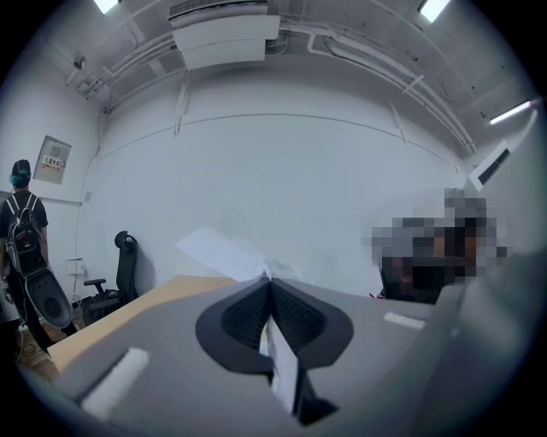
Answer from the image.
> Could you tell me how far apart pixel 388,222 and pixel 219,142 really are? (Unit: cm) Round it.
approx. 179 centimetres
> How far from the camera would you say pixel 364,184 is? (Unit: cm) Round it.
approx. 105 centimetres
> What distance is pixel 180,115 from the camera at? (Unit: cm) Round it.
approx. 100 centimetres
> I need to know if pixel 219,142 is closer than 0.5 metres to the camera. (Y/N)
N
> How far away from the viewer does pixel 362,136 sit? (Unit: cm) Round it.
approx. 109 centimetres
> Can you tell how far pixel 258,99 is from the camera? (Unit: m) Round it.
approx. 1.05 metres
